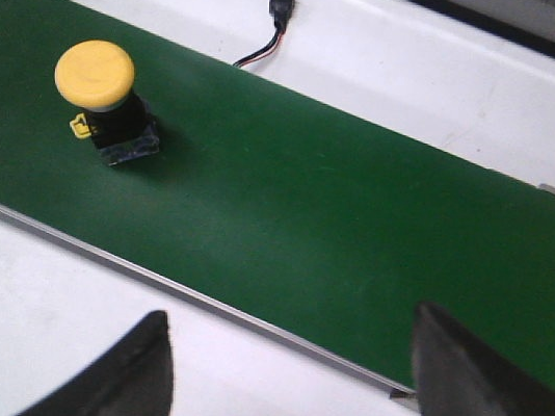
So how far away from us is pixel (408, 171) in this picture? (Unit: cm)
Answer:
32.5 cm
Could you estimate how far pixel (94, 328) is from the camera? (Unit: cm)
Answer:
35.0 cm
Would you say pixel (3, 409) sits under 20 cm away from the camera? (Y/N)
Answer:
N
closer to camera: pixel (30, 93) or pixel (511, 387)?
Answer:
pixel (511, 387)
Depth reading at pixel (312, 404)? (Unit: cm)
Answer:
33.9 cm
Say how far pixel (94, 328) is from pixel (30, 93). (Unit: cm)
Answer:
15.8 cm
